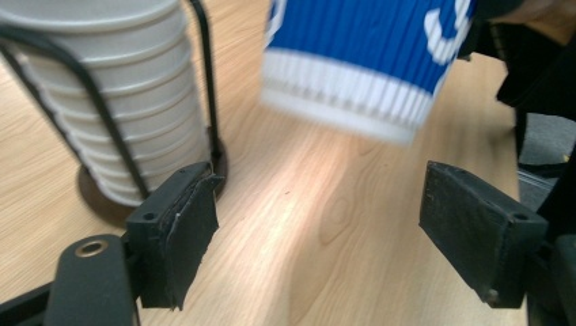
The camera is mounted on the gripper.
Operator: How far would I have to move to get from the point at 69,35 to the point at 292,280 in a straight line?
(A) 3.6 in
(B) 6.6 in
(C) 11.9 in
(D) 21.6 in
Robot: (B)
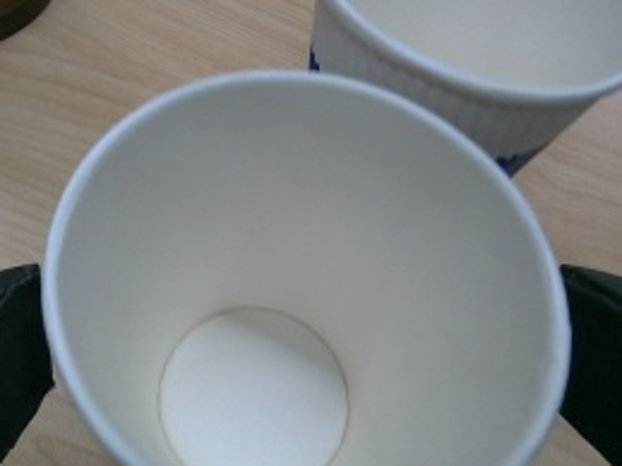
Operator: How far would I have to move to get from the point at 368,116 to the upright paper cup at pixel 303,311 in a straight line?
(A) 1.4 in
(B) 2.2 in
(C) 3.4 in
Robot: (B)
